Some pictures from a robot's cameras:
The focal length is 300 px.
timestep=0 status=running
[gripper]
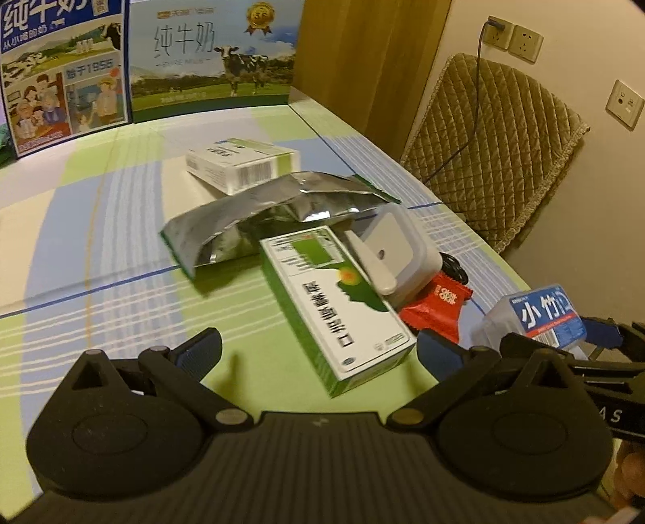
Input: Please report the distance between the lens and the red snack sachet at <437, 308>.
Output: 0.203 meters
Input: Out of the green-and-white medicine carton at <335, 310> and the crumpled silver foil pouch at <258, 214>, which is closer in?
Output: The green-and-white medicine carton
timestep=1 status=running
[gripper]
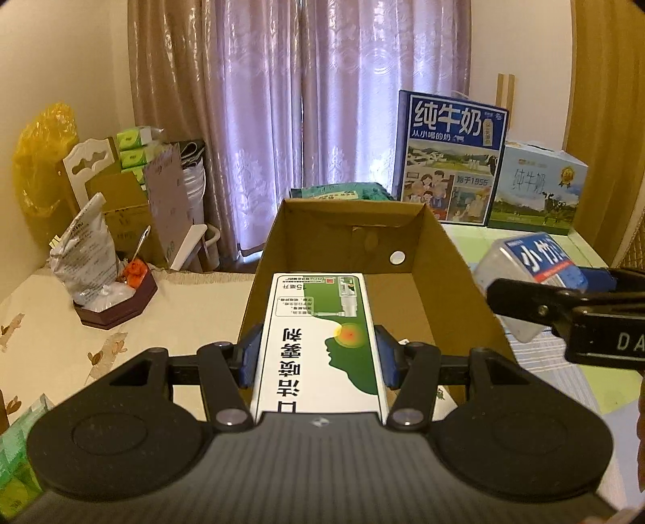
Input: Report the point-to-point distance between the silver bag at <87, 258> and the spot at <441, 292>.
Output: 0.991 meters
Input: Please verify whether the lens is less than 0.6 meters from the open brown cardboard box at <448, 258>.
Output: Yes
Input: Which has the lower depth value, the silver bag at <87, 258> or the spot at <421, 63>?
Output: The silver bag at <87, 258>
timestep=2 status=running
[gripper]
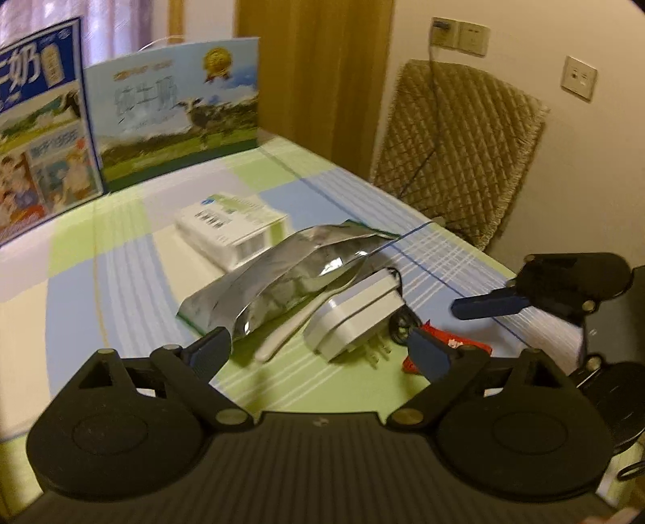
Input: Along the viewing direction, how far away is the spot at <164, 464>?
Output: 0.041 meters
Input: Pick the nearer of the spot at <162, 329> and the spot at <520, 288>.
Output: The spot at <520, 288>
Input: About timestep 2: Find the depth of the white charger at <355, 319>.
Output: 0.192 meters
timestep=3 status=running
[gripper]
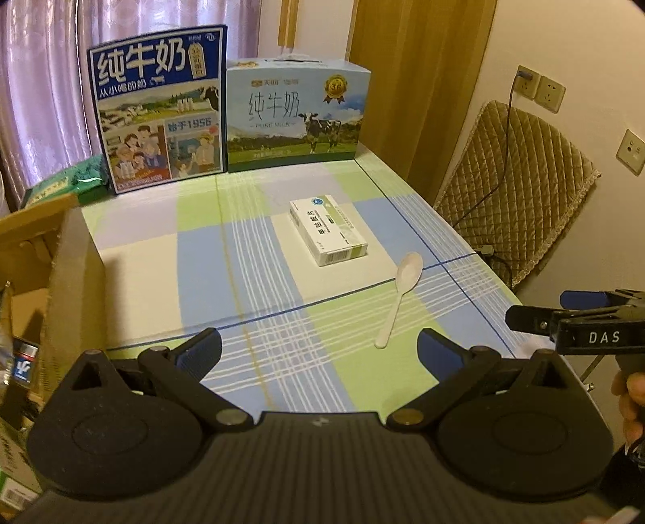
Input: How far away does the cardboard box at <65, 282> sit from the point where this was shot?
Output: 0.196 meters
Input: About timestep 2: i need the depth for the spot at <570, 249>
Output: 0.602 meters
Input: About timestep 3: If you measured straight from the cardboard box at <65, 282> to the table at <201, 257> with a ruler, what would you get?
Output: 0.204 meters
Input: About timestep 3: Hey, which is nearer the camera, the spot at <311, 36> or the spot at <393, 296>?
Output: The spot at <393, 296>
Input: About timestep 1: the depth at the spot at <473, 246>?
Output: 0.566 meters
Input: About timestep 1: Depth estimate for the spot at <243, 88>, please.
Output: 1.335 meters
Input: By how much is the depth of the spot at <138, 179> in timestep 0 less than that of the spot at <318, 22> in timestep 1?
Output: 0.841 meters
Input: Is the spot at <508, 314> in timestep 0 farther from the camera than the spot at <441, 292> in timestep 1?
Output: No
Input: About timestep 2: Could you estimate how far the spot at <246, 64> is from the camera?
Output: 0.399 meters
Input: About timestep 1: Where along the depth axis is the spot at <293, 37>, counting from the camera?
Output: 1.164 meters
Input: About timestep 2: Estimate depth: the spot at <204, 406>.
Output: 0.063 meters
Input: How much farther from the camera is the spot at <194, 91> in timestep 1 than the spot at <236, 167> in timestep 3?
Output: 0.765 meters
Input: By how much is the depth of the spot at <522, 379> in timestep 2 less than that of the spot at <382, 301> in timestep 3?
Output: 0.308 meters
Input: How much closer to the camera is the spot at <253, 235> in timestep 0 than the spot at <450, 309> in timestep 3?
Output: 0.158 meters
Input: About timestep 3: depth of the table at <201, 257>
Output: 0.387 meters
